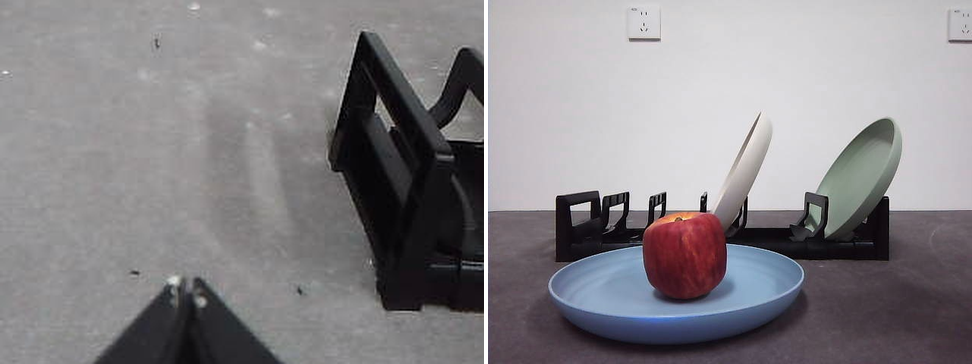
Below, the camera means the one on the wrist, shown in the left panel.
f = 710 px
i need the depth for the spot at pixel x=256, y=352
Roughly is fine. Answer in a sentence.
Along the camera's viewing axis, the spot at pixel x=256, y=352 is 101 mm out.
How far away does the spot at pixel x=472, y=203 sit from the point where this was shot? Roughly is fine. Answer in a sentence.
The camera is separated from the spot at pixel x=472, y=203 by 364 mm.
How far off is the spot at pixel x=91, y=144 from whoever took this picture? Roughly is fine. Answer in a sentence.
The spot at pixel x=91, y=144 lies at roughly 384 mm from the camera.
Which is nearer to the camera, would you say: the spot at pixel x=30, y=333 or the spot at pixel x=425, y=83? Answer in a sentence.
Between the spot at pixel x=425, y=83 and the spot at pixel x=30, y=333, the nearer to the camera turns out to be the spot at pixel x=30, y=333.
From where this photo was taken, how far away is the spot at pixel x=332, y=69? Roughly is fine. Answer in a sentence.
The spot at pixel x=332, y=69 has a depth from the camera of 509 mm.
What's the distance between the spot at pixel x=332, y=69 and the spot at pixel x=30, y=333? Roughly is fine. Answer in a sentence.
From the spot at pixel x=332, y=69 to the spot at pixel x=30, y=333 it is 312 mm.
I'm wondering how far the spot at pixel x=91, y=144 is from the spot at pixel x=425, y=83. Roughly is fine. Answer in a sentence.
The spot at pixel x=425, y=83 and the spot at pixel x=91, y=144 are 251 mm apart.
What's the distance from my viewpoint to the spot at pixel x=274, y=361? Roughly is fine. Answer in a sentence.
The spot at pixel x=274, y=361 has a depth from the camera of 99 mm.
